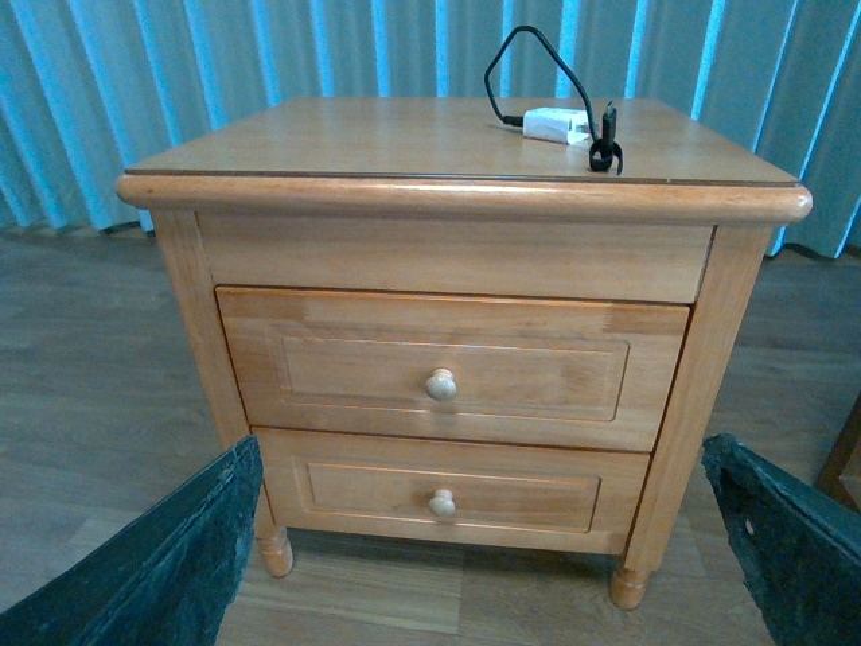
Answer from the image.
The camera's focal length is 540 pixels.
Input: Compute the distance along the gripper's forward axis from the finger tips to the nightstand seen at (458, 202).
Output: 0.284 m
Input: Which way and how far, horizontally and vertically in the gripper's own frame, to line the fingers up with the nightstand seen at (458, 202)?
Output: 0.009 m to the right, then 0.038 m down
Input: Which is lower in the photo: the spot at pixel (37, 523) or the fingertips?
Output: the spot at pixel (37, 523)
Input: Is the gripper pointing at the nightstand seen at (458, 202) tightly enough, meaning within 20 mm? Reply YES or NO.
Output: NO
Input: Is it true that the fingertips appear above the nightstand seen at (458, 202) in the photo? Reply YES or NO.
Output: NO
